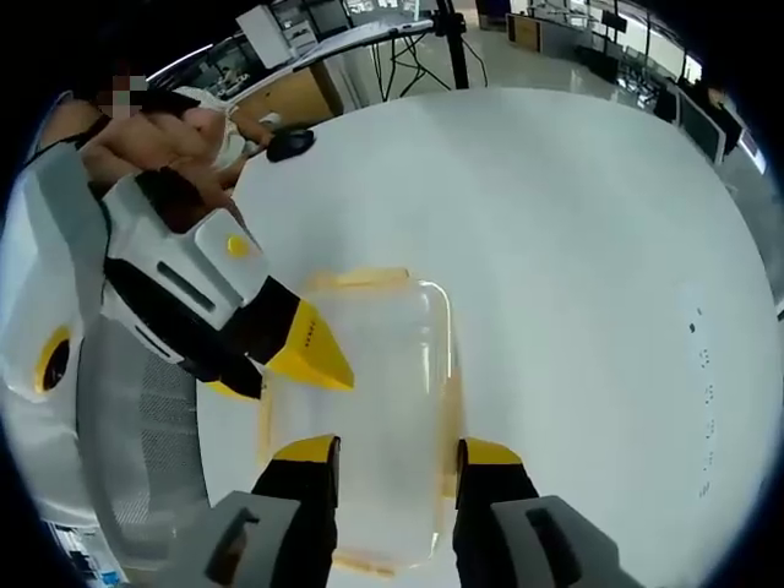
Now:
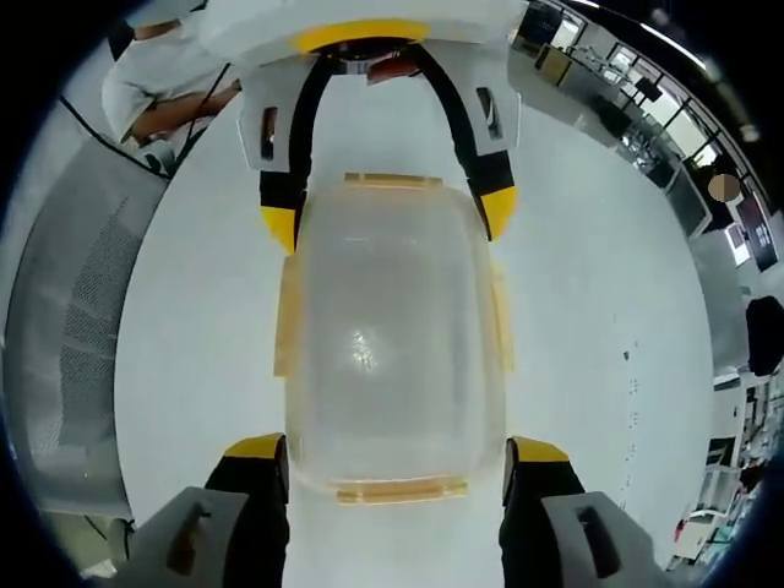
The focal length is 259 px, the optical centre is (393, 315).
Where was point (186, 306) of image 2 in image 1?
hidden
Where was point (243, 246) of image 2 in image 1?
hidden
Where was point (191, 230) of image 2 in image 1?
hidden
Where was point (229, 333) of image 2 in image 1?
[305, 402]
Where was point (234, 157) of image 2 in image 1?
[264, 231]
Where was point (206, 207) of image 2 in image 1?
hidden
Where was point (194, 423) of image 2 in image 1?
hidden
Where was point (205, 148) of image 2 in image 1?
hidden
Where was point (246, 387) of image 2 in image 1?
hidden
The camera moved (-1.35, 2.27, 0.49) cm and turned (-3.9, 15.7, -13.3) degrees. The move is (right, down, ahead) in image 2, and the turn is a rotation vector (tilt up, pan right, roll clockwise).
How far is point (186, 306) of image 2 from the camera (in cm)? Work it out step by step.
In image 1: hidden, so can't triangulate
Depth ≈ 17.9 cm
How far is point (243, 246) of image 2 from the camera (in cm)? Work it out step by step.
In image 1: hidden, so can't triangulate
Depth ≈ 19.9 cm
